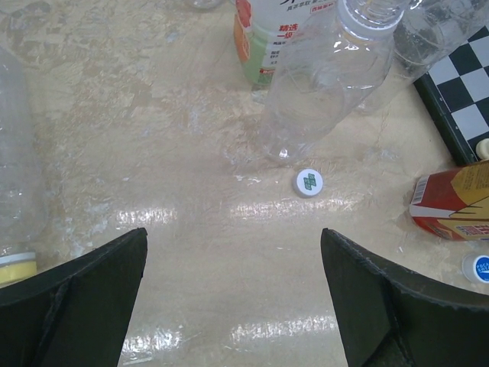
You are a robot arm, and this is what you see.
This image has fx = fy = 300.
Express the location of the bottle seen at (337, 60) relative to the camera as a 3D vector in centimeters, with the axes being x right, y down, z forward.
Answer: (4.7, -6.7, 15.9)
